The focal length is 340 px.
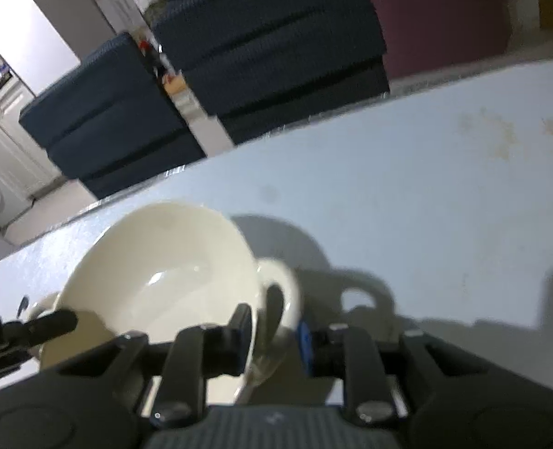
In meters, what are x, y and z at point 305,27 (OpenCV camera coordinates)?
(0.056, -0.369, 0.560)

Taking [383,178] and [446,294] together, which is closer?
[446,294]

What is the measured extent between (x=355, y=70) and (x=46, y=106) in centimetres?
70.9

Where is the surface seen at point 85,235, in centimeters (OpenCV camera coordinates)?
(-23.8, 1.4, 37.8)

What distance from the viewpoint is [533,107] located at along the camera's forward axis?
0.234 metres

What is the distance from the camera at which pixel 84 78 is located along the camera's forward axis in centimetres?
59.8

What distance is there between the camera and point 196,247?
0.690 ft

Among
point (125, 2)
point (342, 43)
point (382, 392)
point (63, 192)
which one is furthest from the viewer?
point (63, 192)

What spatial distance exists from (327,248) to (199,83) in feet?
1.757

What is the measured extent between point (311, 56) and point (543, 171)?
1.693 feet

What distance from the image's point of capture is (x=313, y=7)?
1.735ft

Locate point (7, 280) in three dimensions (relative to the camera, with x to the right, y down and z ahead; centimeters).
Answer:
(-43.7, 8.9, 42.0)

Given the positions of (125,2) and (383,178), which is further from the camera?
(125,2)

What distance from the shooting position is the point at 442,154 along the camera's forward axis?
24.7cm

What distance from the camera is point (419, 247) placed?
0.215 meters

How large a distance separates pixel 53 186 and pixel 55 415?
2754 mm

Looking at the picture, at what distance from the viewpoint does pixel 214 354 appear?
93mm

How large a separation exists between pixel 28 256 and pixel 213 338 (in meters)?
0.491

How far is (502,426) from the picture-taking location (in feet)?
0.142

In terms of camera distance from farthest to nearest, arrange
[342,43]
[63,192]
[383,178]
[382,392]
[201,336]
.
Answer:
[63,192] → [342,43] → [383,178] → [201,336] → [382,392]

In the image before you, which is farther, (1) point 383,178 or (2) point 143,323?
(1) point 383,178

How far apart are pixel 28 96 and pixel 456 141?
230.8cm

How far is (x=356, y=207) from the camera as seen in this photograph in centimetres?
25.2
